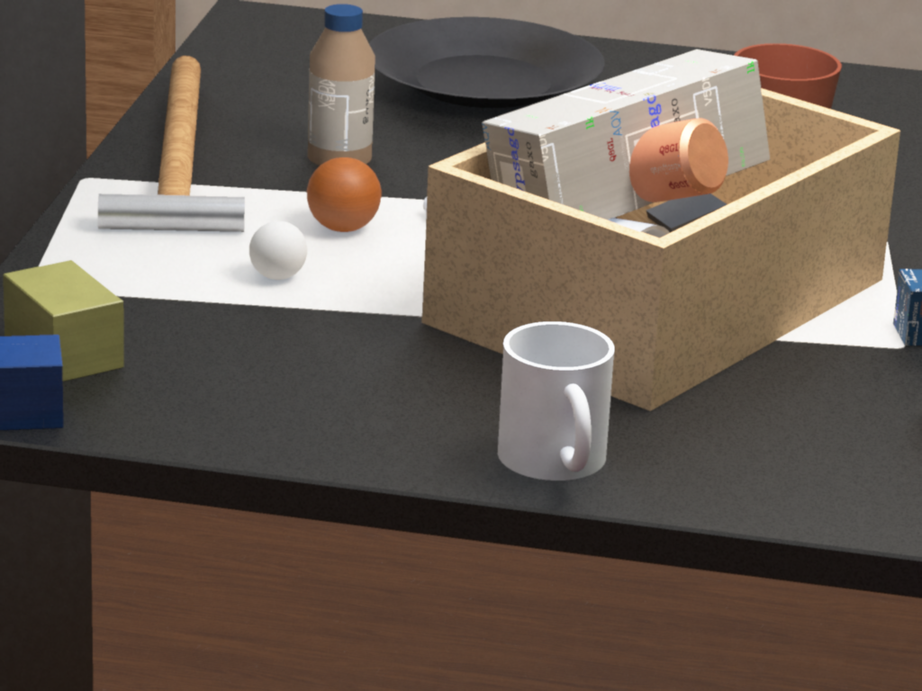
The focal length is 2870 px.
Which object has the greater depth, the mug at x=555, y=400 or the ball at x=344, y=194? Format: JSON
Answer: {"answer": "ball"}
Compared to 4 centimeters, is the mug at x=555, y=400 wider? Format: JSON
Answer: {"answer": true}
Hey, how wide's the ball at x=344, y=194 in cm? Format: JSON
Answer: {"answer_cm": 5}
